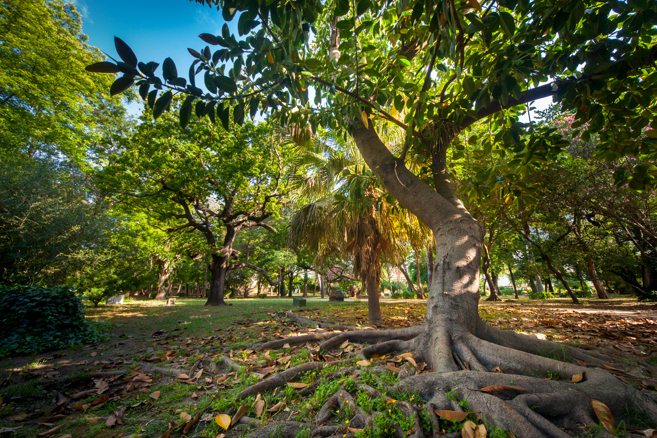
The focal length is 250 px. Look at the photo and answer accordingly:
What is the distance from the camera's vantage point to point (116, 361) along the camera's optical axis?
149 inches

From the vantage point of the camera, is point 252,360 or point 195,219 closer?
point 252,360

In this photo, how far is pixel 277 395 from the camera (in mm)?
2348

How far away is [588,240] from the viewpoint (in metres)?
12.5

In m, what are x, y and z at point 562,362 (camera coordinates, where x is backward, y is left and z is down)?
(-2.31, -2.15, 1.31)

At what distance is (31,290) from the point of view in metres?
5.00

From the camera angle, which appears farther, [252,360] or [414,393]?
[252,360]

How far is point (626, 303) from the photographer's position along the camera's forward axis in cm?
1079

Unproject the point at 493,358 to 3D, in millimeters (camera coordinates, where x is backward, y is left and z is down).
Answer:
(-2502, -1637, 1385)

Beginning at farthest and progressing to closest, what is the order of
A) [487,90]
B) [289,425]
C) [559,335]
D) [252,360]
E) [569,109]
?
1. [559,335]
2. [252,360]
3. [569,109]
4. [487,90]
5. [289,425]

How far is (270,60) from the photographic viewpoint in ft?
7.06

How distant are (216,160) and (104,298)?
1007 centimetres

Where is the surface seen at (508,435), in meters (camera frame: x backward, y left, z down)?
(-1.50, -1.07, 1.28)

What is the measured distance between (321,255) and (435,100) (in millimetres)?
4908

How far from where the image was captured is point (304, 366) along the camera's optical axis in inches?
110

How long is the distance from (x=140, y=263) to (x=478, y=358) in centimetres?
2060

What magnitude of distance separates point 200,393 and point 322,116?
3473mm

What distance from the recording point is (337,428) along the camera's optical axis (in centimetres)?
172

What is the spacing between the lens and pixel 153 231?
16.1 metres

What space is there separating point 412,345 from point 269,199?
1102 cm

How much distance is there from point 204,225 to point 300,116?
11.8 m

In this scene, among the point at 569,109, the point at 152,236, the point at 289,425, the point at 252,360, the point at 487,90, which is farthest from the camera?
the point at 152,236

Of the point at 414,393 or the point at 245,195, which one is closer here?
the point at 414,393
